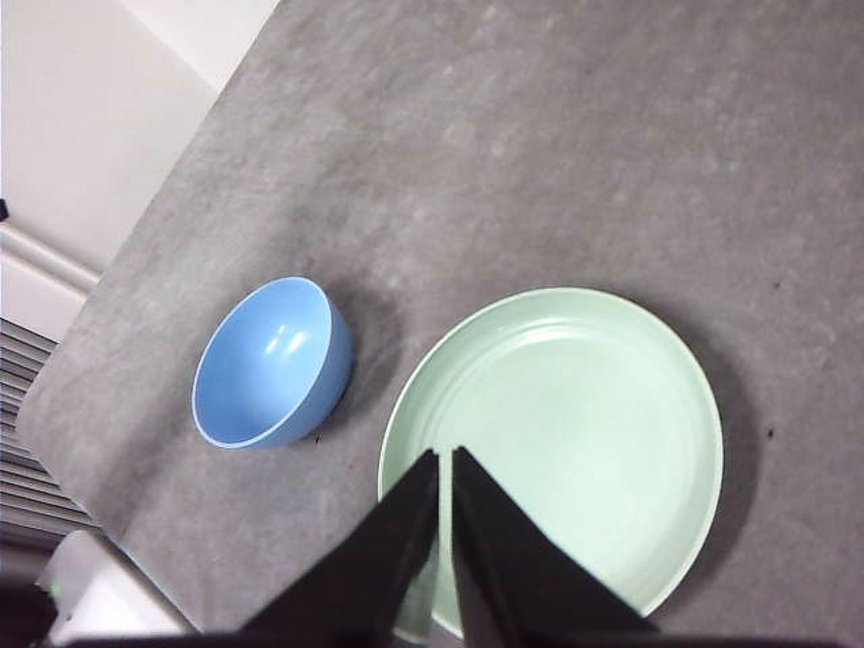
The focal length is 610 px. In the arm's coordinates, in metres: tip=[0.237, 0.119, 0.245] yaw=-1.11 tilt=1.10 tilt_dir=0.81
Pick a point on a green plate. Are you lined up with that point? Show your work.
Green plate: at (574, 394)
Where the gripper would land if it went straight down: (714, 633)
Gap right in the picture ~ -0.044 m
Gap up in the picture ~ 0.128 m
Picture right, in the arm's axes = (cos(yaw), sin(yaw)) = (cos(-1.11), sin(-1.11)) = (0.445, -0.896)
Picture up, in the arm's axes = (-sin(yaw), cos(yaw)) = (0.896, 0.445)
Move = gap right * picture right + gap up * picture up = -0.044 * (0.445, -0.896) + 0.128 * (0.896, 0.445) = (0.095, 0.096) m
New position = tip + move = (0.237, 0.119) + (0.095, 0.096) = (0.332, 0.215) m
Length of the move = sqrt(0.095**2 + 0.096**2) = 0.135 m
Lined up (within 0.02 m)? 0.135 >= 0.02, so no
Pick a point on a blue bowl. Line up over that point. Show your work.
Blue bowl: at (274, 367)
Where the gripper would land if it went straight down: (714, 633)
Gap right in the picture ~ -0.293 m
Gap up in the picture ~ 0.217 m
Picture right, in the arm's axes = (cos(yaw), sin(yaw)) = (cos(-1.11), sin(-1.11)) = (0.445, -0.896)
Picture up, in the arm's axes = (-sin(yaw), cos(yaw)) = (0.896, 0.445)
Move = gap right * picture right + gap up * picture up = -0.293 * (0.445, -0.896) + 0.217 * (0.896, 0.445) = (0.064, 0.359) m
New position = tip + move = (0.237, 0.119) + (0.064, 0.359) = (0.301, 0.478) m
Length of the move = sqrt(0.064**2 + 0.359**2) = 0.365 m
Lined up to begin with (within 0.02 m)? 0.365 >= 0.02, so no
